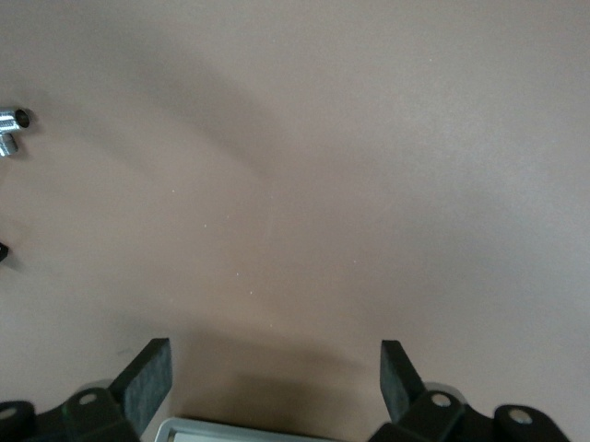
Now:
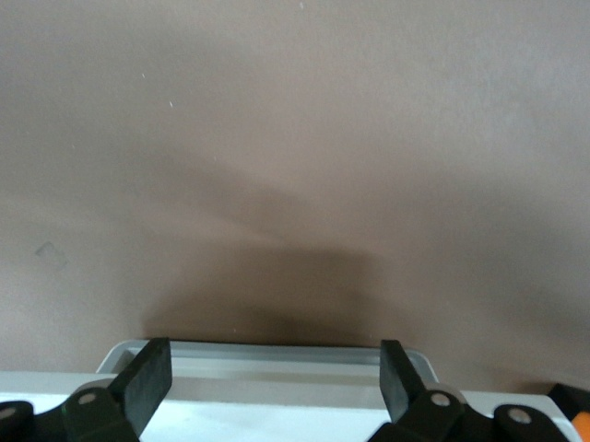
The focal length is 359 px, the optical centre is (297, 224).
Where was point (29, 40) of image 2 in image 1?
[165, 241]
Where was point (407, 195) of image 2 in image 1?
hidden
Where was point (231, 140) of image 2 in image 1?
[286, 318]
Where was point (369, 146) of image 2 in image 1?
[374, 337]
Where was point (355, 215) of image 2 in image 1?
[354, 370]
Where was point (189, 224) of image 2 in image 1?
[239, 357]
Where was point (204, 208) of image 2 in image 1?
[253, 350]
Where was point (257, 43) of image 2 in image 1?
[320, 274]
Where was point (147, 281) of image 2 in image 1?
[196, 383]
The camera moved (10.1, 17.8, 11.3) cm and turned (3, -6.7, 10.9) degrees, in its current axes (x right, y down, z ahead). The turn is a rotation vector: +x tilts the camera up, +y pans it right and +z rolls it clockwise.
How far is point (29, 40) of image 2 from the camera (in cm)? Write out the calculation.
Match in image 1: (165, 241)
Lens distortion: small
With the camera's turn undone = (165, 241) rotated by (-3, 6.7, -10.9) degrees = (217, 279)
Disparity in y = 279 - 40 = 239 px
Pixels from centre = 279 - 224 = 55 px
Depth = (focal length * move down - pixels from centre * move ahead) / disparity = (359 * 17.8 - 55 * 11.3) / 239 = (6390.2 - 621.5) / 239 = 5768.7 / 239 = 24.1 cm
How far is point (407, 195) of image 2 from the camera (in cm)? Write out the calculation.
Match in image 1: hidden, so can't triangulate
Depth by eye: about 27.3 cm
